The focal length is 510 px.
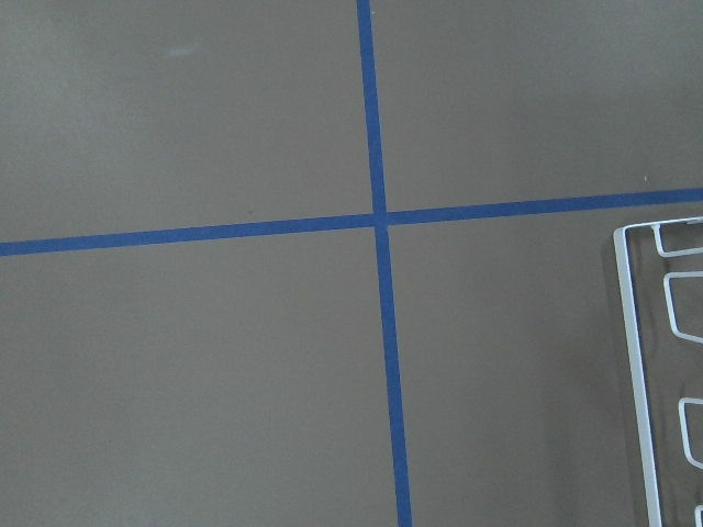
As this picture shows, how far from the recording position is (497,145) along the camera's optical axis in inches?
15.18

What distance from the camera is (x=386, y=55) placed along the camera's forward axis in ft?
1.286

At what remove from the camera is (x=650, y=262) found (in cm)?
37.5

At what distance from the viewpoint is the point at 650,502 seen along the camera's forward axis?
36.0cm

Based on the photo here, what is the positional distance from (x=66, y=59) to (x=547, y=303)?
1.359 feet

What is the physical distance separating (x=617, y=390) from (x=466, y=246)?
151mm

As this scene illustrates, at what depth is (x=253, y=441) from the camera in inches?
14.80

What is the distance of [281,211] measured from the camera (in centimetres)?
38.6

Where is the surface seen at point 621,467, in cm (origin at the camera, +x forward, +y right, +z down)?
(36.7, 19.4, 14.6)

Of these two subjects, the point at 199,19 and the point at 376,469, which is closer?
the point at 376,469

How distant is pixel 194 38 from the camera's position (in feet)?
1.300

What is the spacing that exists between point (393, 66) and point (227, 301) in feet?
0.720

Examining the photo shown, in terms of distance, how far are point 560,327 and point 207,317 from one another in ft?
0.861

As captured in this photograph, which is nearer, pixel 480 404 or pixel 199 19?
pixel 480 404

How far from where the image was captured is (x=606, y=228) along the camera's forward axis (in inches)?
14.93

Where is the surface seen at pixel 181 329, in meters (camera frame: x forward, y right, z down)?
(0.383, -0.127, 0.048)

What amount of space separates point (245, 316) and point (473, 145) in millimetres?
215

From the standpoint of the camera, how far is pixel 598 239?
1.243 ft

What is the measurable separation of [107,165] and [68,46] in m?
0.101

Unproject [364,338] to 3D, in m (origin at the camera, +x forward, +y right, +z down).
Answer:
(0.379, 0.009, 0.054)
